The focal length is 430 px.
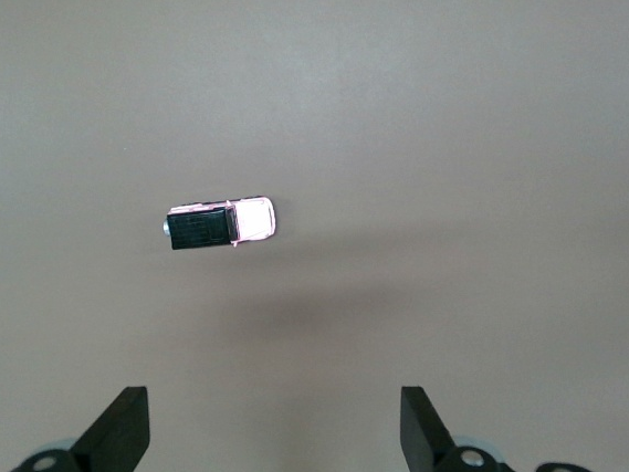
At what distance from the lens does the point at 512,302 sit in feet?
1.843

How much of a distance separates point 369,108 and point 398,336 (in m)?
0.295

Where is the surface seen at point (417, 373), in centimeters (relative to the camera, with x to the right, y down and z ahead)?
(13.8, 18.5, 58.2)

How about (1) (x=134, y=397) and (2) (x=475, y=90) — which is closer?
(1) (x=134, y=397)

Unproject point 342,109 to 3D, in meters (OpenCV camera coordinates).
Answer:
(0.033, -0.150, 0.511)

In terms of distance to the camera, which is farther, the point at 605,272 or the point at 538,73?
the point at 605,272

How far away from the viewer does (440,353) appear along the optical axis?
22.69 inches

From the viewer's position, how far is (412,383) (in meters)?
0.585

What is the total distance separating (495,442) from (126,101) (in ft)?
2.190

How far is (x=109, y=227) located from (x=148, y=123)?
0.142m

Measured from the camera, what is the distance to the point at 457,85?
50.6 cm

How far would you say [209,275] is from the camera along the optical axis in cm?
55.4

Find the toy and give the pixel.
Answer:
[222,222]

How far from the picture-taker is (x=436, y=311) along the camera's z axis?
0.564 m

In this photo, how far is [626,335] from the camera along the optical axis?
1.875 ft

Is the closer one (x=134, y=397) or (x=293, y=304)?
(x=134, y=397)

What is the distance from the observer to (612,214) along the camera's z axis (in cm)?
53.8

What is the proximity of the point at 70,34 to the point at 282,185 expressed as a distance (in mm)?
306
